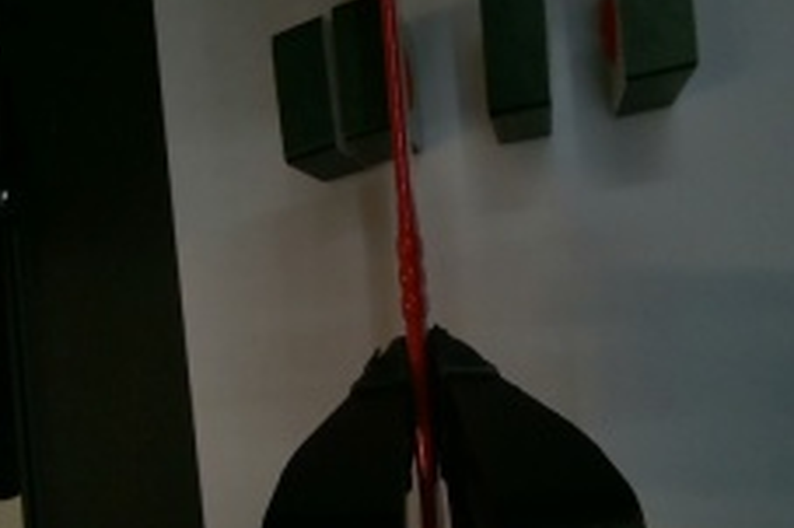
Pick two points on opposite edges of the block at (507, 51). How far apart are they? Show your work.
Actual size: about 2.0 cm
Opposite edges: (483, 53), (546, 49)
Size in pixels = sqrt((546 - 483)^2 + (53 - 49)^2) = 63 px
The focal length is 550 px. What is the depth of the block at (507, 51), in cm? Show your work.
Distance from the camera = focal length * actual size / size in pixels = 550 * 2.0 / 63 = 17.5 cm
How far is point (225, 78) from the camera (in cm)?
26.2
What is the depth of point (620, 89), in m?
0.19
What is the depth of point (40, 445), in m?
0.30
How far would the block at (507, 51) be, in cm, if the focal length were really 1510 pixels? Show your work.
Distance from the camera = focal length * actual size / size in pixels = 1510 * 2.0 / 63 = 47.9 cm
